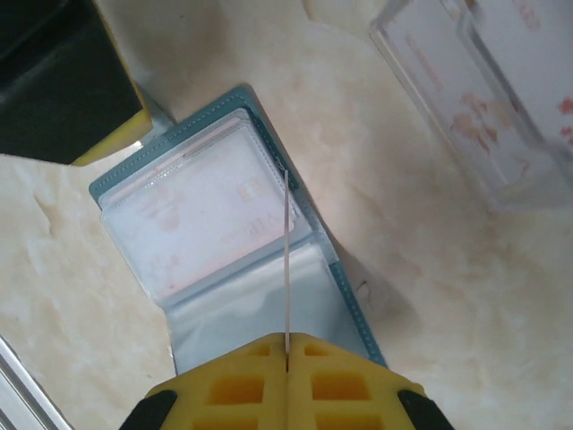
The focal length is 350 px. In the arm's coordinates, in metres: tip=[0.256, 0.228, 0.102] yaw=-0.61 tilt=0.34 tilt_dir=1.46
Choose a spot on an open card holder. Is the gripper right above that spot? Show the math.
Open card holder: pixel (225, 233)
Where the gripper would land: (315, 265)
Offset right in the image ~ -0.045 m
Offset up in the image ~ 0.015 m
Image right, in the arm's axes = (cos(yaw), sin(yaw)) = (cos(-0.61), sin(-0.61)) = (0.820, -0.573)
Image up, in the arm's axes = (-sin(yaw), cos(yaw)) = (0.573, 0.820)
Move = offset right * image right + offset up * image up = -0.045 * (0.820, -0.573) + 0.015 * (0.573, 0.820) = (-0.028, 0.038) m
Goal = tip + move = (0.256, 0.228) + (-0.028, 0.038) = (0.228, 0.266) m
Distance to move = sqrt((-0.028)**2 + 0.038**2) = 0.047 m
Lined up (within 0.02 m)? 0.047 >= 0.02, so no
